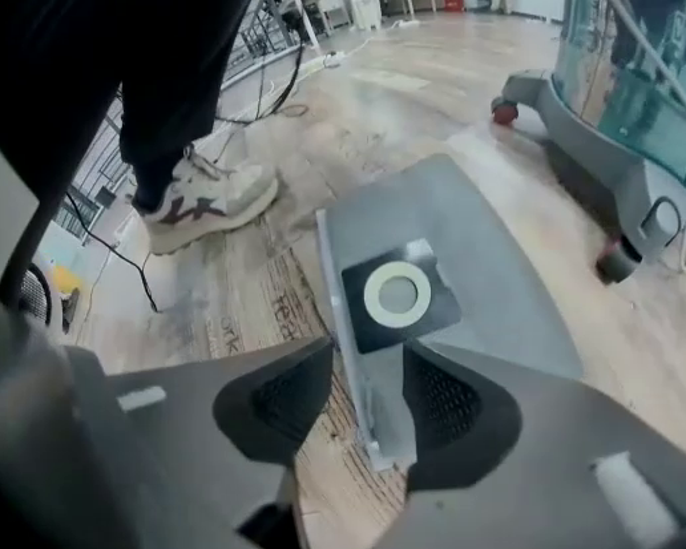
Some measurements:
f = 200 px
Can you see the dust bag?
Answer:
Yes.
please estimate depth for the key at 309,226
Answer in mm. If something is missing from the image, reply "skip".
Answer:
skip
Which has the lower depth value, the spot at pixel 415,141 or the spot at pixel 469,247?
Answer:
The spot at pixel 469,247.
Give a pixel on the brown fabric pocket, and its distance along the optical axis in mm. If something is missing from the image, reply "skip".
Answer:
skip
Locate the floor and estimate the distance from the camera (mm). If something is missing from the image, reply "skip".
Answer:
255,302, 264 mm
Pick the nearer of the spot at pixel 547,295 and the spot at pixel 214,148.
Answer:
The spot at pixel 547,295.
